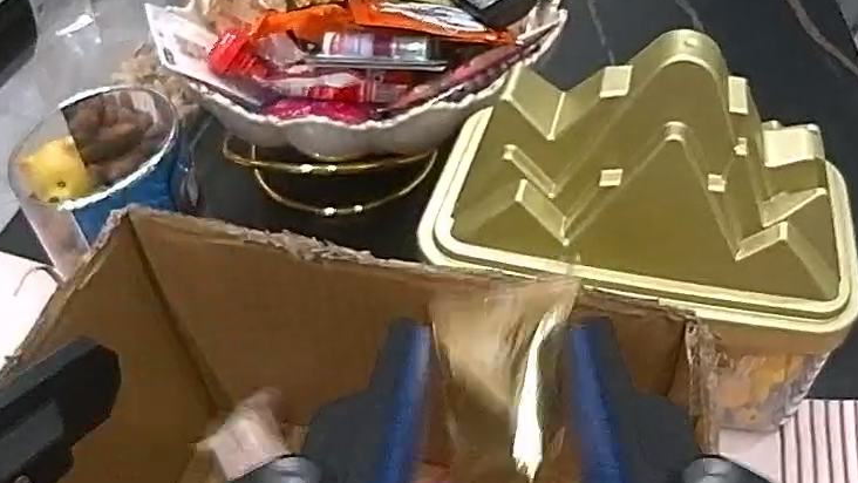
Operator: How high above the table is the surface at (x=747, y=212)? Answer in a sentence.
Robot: Relative to the table, the height of the surface at (x=747, y=212) is 5.3 inches.
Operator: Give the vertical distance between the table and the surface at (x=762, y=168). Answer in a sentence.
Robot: Relative to the table, the height of the surface at (x=762, y=168) is 5.8 inches.
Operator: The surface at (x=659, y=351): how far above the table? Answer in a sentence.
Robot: Relative to the table, the height of the surface at (x=659, y=351) is 5.1 inches.
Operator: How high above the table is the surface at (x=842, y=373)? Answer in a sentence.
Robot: The surface at (x=842, y=373) is 0.0 inches above the table.
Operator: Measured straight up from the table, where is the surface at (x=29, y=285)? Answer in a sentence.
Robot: Measured up from the table, the surface at (x=29, y=285) is at 0.0 inches.
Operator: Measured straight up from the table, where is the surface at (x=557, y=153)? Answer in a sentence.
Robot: Measured up from the table, the surface at (x=557, y=153) is at 5.6 inches.
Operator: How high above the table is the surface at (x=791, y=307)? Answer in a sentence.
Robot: Measured up from the table, the surface at (x=791, y=307) is at 4.1 inches.
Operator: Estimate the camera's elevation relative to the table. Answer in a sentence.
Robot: The camera is 13.5 inches above the table.
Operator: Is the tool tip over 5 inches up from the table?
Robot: yep
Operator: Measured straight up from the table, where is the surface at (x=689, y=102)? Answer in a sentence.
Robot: Measured up from the table, the surface at (x=689, y=102) is at 6.9 inches.
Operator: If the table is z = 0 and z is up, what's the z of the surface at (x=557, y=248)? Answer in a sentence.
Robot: The surface at (x=557, y=248) is 4.5 inches above the table.
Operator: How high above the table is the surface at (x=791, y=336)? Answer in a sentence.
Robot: Relative to the table, the height of the surface at (x=791, y=336) is 3.7 inches.
